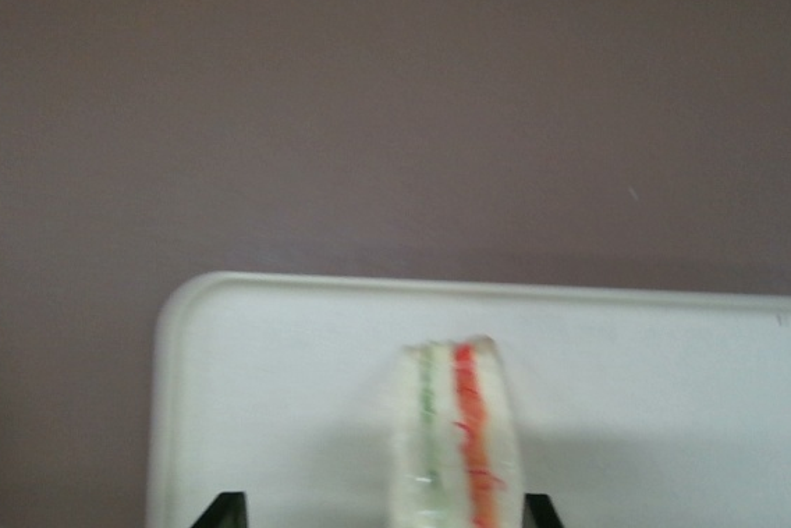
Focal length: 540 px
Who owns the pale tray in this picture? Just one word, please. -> Unknown
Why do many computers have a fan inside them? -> The fan moves air through the computer to keep its parts from overheating.
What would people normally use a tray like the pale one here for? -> A tray is normally used for holding, carrying or serving things such as food.
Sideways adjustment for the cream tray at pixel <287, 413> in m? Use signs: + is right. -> -0.060
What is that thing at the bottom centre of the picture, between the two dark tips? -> It looks like a sandwich with red and green layers of filling.
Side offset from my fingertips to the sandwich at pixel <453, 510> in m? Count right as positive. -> 0.025
